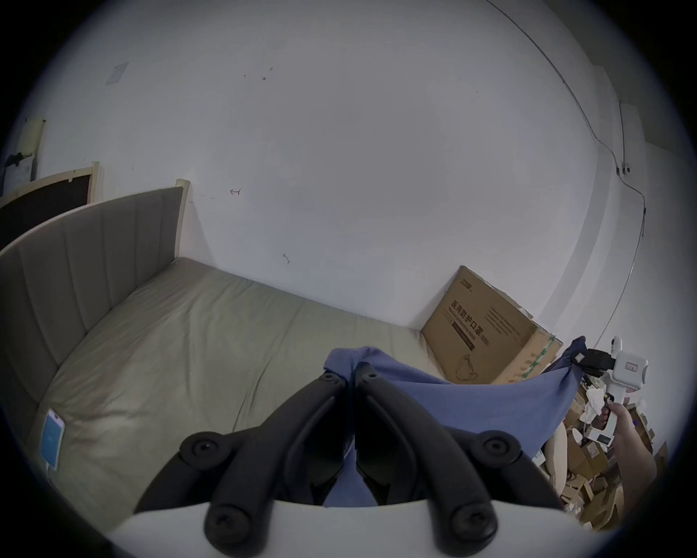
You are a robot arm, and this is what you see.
Prompt: The point at x=382, y=145: less than 200 centimetres from camera? Return a boolean.
Response: true

Prompt: How much further away from here is the point at x=380, y=346 than the point at x=255, y=421 in centimeters?
Response: The distance from the camera to the point at x=380, y=346 minus the distance to the point at x=255, y=421 comes out to 53.9 centimetres.

Prompt: Which of these is closer to the viewer: the point at x=401, y=331 or the point at x=400, y=133?
Response: Comparing the point at x=401, y=331 with the point at x=400, y=133, the nearer to the camera is the point at x=400, y=133.

Prompt: Let me check the distance from the point at x=401, y=331 to the point at x=382, y=145. Measure in centimeters.
Response: Straight-line distance, the point at x=401, y=331 to the point at x=382, y=145: 99.1 centimetres.

Prompt: how far away is the point at x=348, y=265 from the camera in this shot
Measure in centimeters.
Response: The depth of the point at x=348, y=265 is 101.5 centimetres.

Prompt: From this vantage point, how far off is the point at x=274, y=180 in centimeters?
Response: The point at x=274, y=180 sits 79.8 centimetres from the camera.

Prompt: What's the as-the-crow-flies distance from the point at x=255, y=421 to the point at x=380, y=346 in centimeters?
Response: Going straight from the point at x=255, y=421 to the point at x=380, y=346 covers 66.5 centimetres.

Prompt: Please estimate how far the point at x=274, y=180 lies from the point at x=348, y=265. Measure in centimeters.
Response: Measured point to point, the point at x=274, y=180 and the point at x=348, y=265 are 53.0 centimetres apart.

